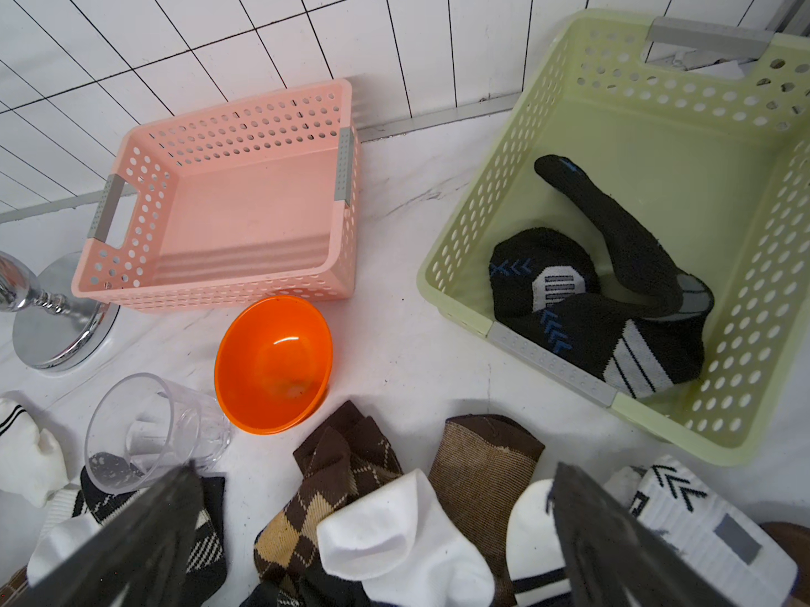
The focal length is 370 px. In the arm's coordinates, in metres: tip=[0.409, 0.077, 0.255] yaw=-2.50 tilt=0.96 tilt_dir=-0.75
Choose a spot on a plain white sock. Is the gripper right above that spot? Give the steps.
Plain white sock: pixel (391, 541)
Going straight down, the gripper lands at: (450, 483)
Gap right in the image ≈ -0.040 m
Gap up in the image ≈ -0.033 m
Image right, in the arm's axes = (cos(yaw), sin(yaw)) = (cos(-2.50), sin(-2.50)) = (-0.801, -0.598)
Image up, in the arm's axes = (-sin(yaw), cos(yaw)) = (0.598, -0.801)
Move = gap right · image right + gap up · image up = -0.040 · (-0.801, -0.598) + (-0.033) · (0.598, -0.801) = (0.012, 0.050) m
Goal = tip + move = (0.409, 0.077) + (0.012, 0.050) = (0.421, 0.127) m
Length of the move = √(0.012² + 0.050²) = 0.051 m
Lined up (within 0.02 m)? 0.051 ≥ 0.02, so no
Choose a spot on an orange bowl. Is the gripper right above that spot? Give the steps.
Orange bowl: pixel (276, 348)
Going straight down, the gripper lands at: (450, 483)
Gap right in the image ≈ -0.156 m
Gap up in the image ≈ 0.108 m
Image right, in the arm's axes = (cos(yaw), sin(yaw)) = (cos(-2.50), sin(-2.50)) = (-0.801, -0.598)
Image up, in the arm's axes = (-sin(yaw), cos(yaw)) = (0.598, -0.801)
Move = gap right · image right + gap up · image up = -0.156 · (-0.801, -0.598) + 0.108 · (0.598, -0.801) = (0.190, 0.007) m
Goal = tip + move = (0.409, 0.077) + (0.190, 0.007) = (0.599, 0.084) m
Length of the move = √(0.190² + 0.007²) = 0.190 m
Lined up (within 0.02 m)? 0.190 ≥ 0.02, so no
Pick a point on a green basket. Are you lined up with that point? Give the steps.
Green basket: pixel (729, 161)
Going straight down, the gripper lands at: (450, 483)
Gap right in the image ≈ 0.268 m
Gap up in the image ≈ 0.238 m
Image right, in the arm's axes = (cos(yaw), sin(yaw)) = (cos(-2.50), sin(-2.50)) = (-0.801, -0.598)
Image up, in the arm's axes = (-sin(yaw), cos(yaw)) = (0.598, -0.801)
Move = gap right · image right + gap up · image up = 0.268 · (-0.801, -0.598) + 0.238 · (0.598, -0.801) = (-0.072, -0.351) m
Goal = tip + move = (0.409, 0.077) + (-0.072, -0.351) = (0.337, -0.274) m
Length of the move = √((-0.072)² + (-0.351)²) = 0.358 m
Lined up (within 0.02 m)? 0.358 ≥ 0.02, so no
